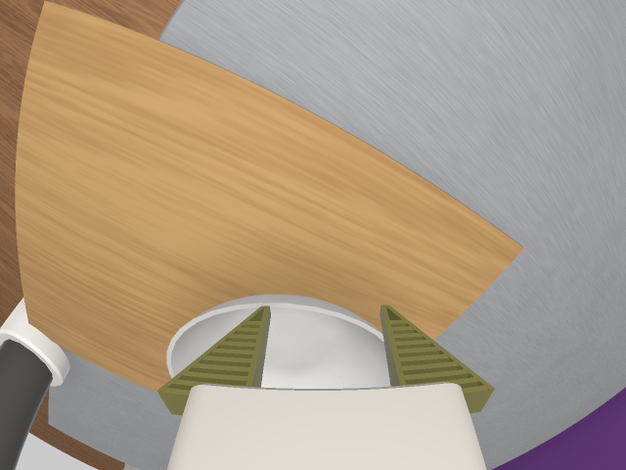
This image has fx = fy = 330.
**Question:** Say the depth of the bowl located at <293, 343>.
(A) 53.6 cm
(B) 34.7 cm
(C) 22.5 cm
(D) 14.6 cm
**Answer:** C

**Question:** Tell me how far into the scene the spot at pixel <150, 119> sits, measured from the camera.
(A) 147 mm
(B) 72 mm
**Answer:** A

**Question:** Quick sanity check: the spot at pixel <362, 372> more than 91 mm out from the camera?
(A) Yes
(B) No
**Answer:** A

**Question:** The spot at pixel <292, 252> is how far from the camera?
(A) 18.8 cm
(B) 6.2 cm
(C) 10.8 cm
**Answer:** A

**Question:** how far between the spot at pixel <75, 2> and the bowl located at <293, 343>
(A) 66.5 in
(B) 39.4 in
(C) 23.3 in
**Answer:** B

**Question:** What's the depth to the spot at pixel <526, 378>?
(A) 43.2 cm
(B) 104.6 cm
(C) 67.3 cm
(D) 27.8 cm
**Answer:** D

